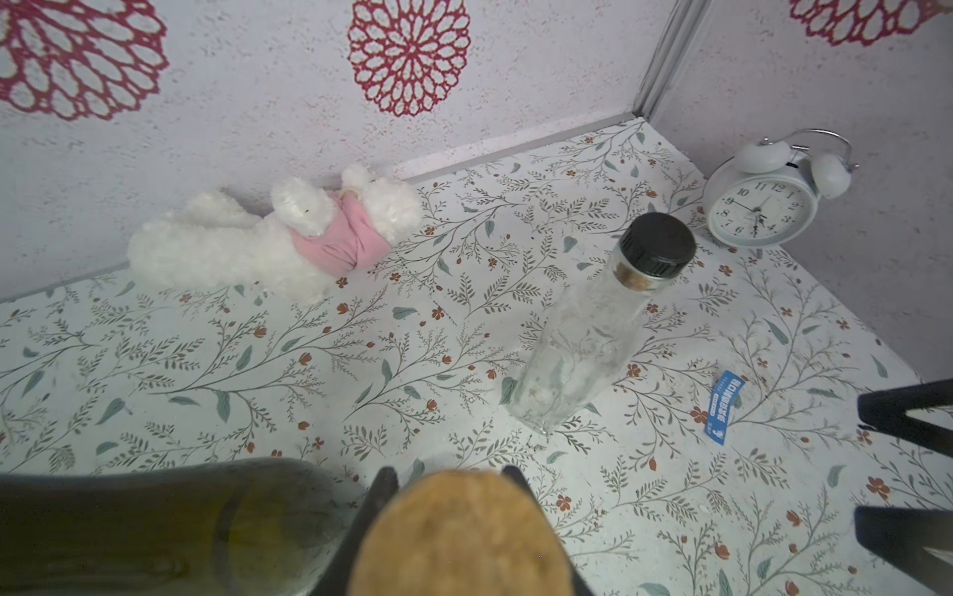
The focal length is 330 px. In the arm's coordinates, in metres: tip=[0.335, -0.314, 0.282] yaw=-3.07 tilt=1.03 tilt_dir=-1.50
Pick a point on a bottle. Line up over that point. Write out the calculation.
Bottle: pixel (583, 352)
Spot straight below the gripper: (454, 482)
Gap right in the image ~ 0.085 m
Gap up in the image ~ 0.077 m
Image right, in the arm's axes = (cos(yaw), sin(yaw)) = (cos(-3.07), sin(-3.07)) = (-0.997, -0.072)
Image up, in the arm's axes = (-sin(yaw), cos(yaw)) = (0.072, -0.997)
Move = gap right * image right + gap up * image up = 0.085 * (-0.997, -0.072) + 0.077 * (0.072, -0.997) = (-0.079, -0.083) m
New position = tip + move = (0.335, -0.314) + (-0.079, -0.083) = (0.256, -0.397) m
Length of the move = sqrt((-0.079)**2 + (-0.083)**2) = 0.115 m
Lined up already (within 0.02 m)? 0.115 >= 0.02, so no
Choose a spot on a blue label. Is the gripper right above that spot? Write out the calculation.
Blue label: pixel (729, 383)
Spot straight below the gripper: (454, 482)
Gap right in the image ~ 0.311 m
Gap up in the image ~ 0.112 m
Image right, in the arm's axes = (cos(yaw), sin(yaw)) = (cos(-3.07), sin(-3.07)) = (-0.997, -0.072)
Image up, in the arm's axes = (-sin(yaw), cos(yaw)) = (0.072, -0.997)
Move = gap right * image right + gap up * image up = 0.311 * (-0.997, -0.072) + 0.112 * (0.072, -0.997) = (-0.302, -0.134) m
New position = tip + move = (0.335, -0.314) + (-0.302, -0.134) = (0.033, -0.448) m
Length of the move = sqrt((-0.302)**2 + (-0.134)**2) = 0.330 m
Lined up (within 0.02 m)? 0.330 >= 0.02, so no
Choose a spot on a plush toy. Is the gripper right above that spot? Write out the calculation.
Plush toy: pixel (325, 234)
Spot straight below the gripper: (454, 482)
Gap right in the image ~ -0.136 m
Gap up in the image ~ 0.230 m
Image right, in the arm's axes = (cos(yaw), sin(yaw)) = (cos(-3.07), sin(-3.07)) = (-0.997, -0.072)
Image up, in the arm's axes = (-sin(yaw), cos(yaw)) = (0.072, -0.997)
Move = gap right * image right + gap up * image up = -0.136 * (-0.997, -0.072) + 0.230 * (0.072, -0.997) = (0.152, -0.220) m
New position = tip + move = (0.335, -0.314) + (0.152, -0.220) = (0.487, -0.534) m
Length of the move = sqrt(0.152**2 + (-0.220)**2) = 0.267 m
Lined up (within 0.02 m)? 0.267 >= 0.02, so no
